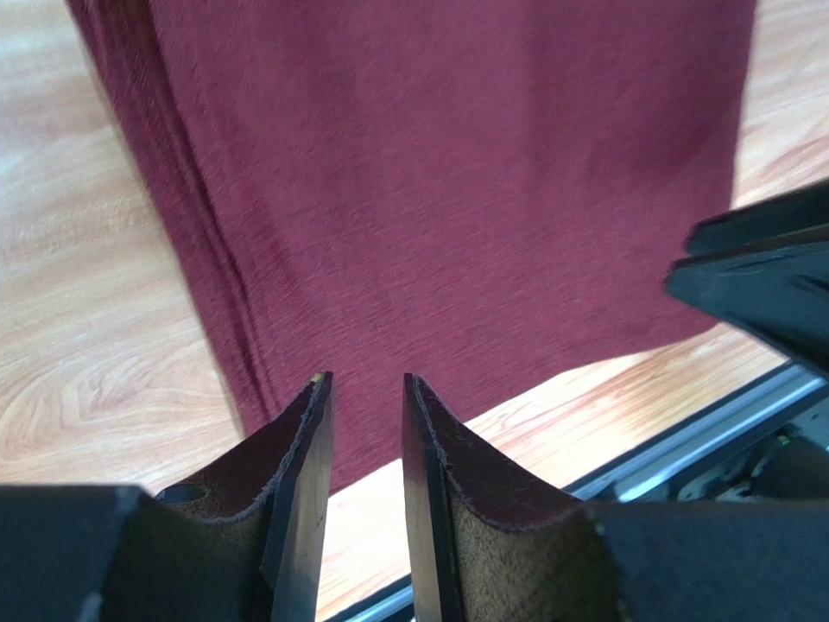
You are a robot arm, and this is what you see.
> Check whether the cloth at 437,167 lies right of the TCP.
Yes
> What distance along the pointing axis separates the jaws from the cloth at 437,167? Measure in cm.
9.7 centimetres or so.
